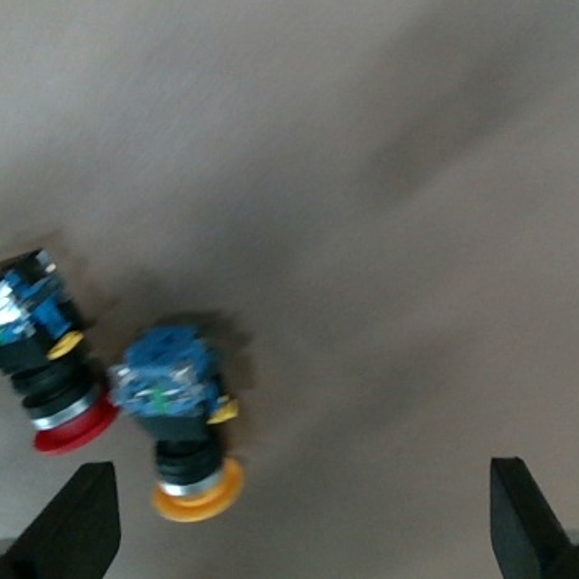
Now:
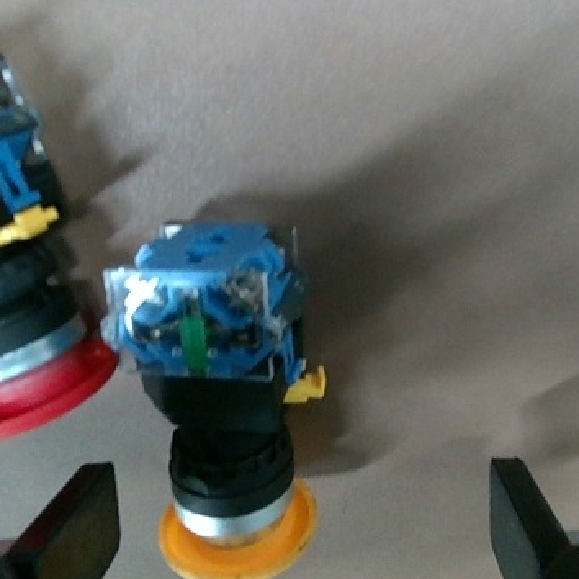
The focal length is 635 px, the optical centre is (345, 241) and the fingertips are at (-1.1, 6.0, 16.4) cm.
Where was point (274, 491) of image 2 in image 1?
[210, 469]
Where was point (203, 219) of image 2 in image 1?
[161, 324]
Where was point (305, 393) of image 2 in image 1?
[223, 416]
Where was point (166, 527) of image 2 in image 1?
[153, 492]
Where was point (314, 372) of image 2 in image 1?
[230, 403]
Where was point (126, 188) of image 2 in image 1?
[116, 312]
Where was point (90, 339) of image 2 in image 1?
[105, 396]
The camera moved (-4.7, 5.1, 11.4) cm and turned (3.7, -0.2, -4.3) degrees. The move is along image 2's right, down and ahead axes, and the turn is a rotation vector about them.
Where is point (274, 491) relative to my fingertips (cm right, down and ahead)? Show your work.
Same point in image 1: (210, 469)
Lens distortion: small
Without the rotation = (210, 469) rotated by (-3.7, 0.2, 4.3) degrees = (190, 505)
Shift in x = 190 − 274 = -84 px
Pixels from centre = 190 − 345 = -155 px
Depth = (focal length × move right − pixels from centre × move ahead) / shift = (635 × (-4.7) − (-155) × 11.4) / (-84) = (-2984.5 − (-1767)) / (-84) = -1217.5 / (-84) = 14.5 cm
Right of the camera = (x − centre x) × depth / focal length = (274 − 345) × 14.5 / 635 = -1.6 cm
Down from the camera = (y − centre y) × depth / focal length = (491 − 241) × 14.5 / 635 = 5.7 cm
From the fingertips = (right, down, depth) − fingertips = (-1.6, 5.7, 14.5) − (-1.1, 6.0, 16.4) = (-0.5, -0.3, -1.9) cm
If I closed now, would that point be between the fingertips? yes
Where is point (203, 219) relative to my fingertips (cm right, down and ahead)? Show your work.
Same point in image 1: (161, 324)
Lens distortion: small
Without the rotation = (161, 324) rotated by (-3.7, 0.2, 4.3) degrees = (154, 352)
Shift in y = 352 − 219 = 133 px
Pixels from centre = 352 − 241 = 111 px
Depth = (focal length × move down − pixels from centre × move ahead) / shift = (635 × 5.1 − 111 × 11.4) / 133 = (3238.5 − 1265.4) / 133 = 1973.1 / 133 = 14.8 cm
Right of the camera = (x − centre x) × depth / focal length = (203 − 345) × 14.8 / 635 = -3.3 cm
Down from the camera = (y − centre y) × depth / focal length = (219 − 241) × 14.8 / 635 = -0.5 cm
From the fingertips = (right, down, depth) − fingertips = (-3.3, -0.5, 14.8) − (-1.1, 6.0, 16.4) = (-2.2, -6.5, -1.6) cm
If I closed now, would that point be between the fingertips? no
